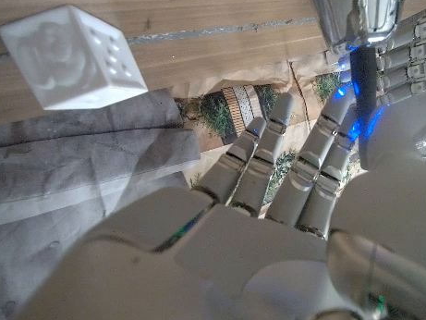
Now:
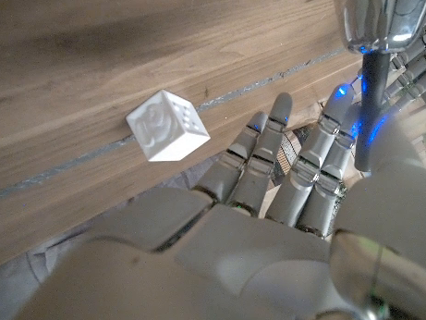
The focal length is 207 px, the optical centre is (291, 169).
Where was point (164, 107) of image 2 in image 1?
[74, 34]
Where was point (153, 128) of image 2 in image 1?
[53, 62]
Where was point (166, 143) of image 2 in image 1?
[77, 92]
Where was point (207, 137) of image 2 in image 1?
[143, 89]
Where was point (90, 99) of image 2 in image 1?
out of view
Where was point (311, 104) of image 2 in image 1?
[280, 61]
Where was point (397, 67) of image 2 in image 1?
[378, 70]
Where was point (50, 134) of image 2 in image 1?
out of view
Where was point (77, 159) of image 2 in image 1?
out of view
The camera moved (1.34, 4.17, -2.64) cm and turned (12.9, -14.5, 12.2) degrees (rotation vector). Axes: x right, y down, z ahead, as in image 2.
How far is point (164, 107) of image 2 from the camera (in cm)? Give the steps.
Match in image 1: (74, 34)
Lens distortion: small, but non-square pixels can throw off triangulation
Depth by eye ≈ 22.0 cm
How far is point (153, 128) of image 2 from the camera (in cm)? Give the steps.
Match in image 1: (53, 62)
Lens distortion: small, but non-square pixels can throw off triangulation
Depth by eye ≈ 22.1 cm
